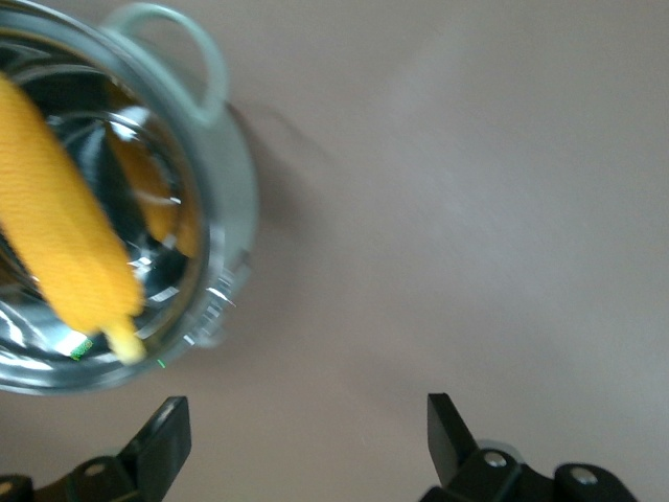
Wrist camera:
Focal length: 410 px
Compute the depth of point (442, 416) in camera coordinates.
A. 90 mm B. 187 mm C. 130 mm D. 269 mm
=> C. 130 mm
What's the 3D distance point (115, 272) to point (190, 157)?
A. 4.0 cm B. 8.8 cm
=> B. 8.8 cm
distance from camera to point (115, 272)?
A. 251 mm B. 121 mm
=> A. 251 mm
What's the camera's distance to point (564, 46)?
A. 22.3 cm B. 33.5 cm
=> B. 33.5 cm
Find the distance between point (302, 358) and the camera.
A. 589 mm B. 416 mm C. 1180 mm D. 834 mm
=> B. 416 mm
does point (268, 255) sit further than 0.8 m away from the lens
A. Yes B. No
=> B. No
